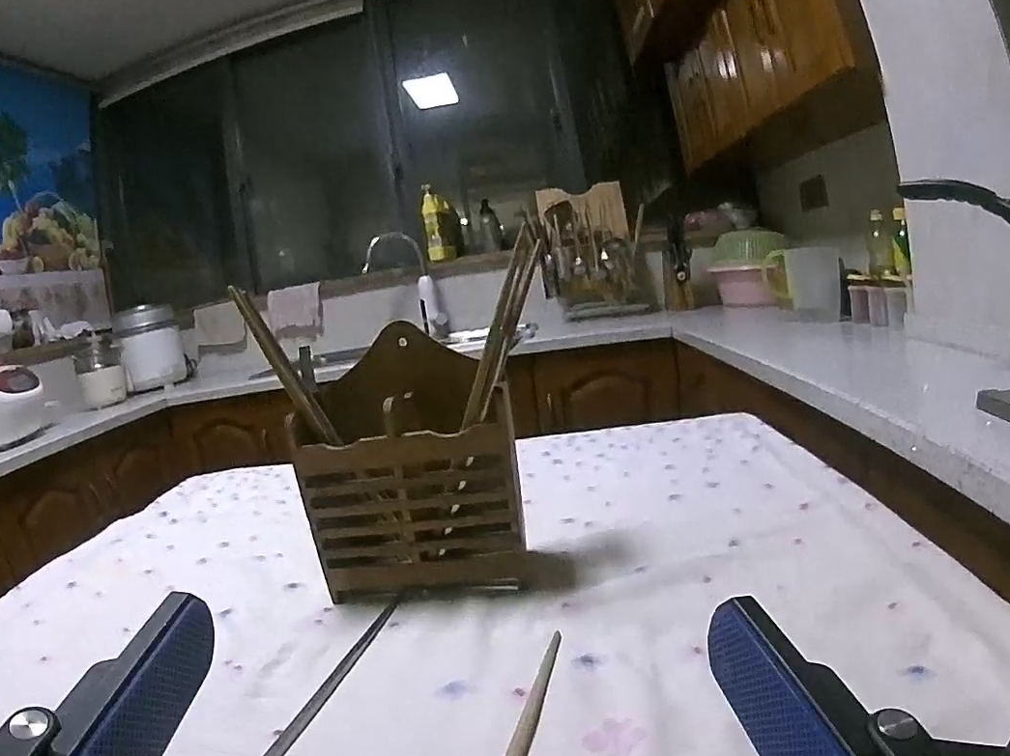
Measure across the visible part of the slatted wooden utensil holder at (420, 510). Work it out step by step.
True size ~ 18.7 cm
Opposite edges: (389, 327), (419, 588)
Size in the image = sqrt((419 - 389)**2 + (588 - 327)**2) = 263 px
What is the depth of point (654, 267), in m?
1.80
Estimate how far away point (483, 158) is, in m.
2.01
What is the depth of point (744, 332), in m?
1.08
